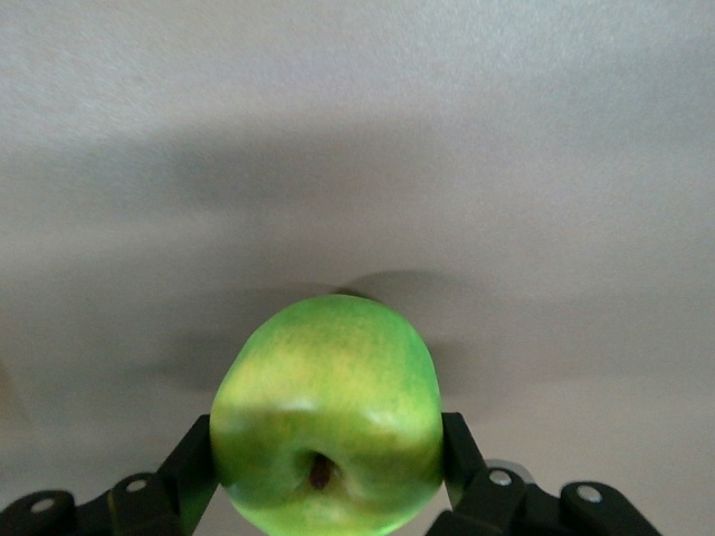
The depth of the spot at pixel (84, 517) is 4.1 inches.
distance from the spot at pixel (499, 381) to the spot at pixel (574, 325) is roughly 1.6 inches
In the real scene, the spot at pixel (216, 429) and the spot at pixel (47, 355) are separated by 5.1 inches, point to point.
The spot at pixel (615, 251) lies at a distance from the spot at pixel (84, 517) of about 7.6 inches.
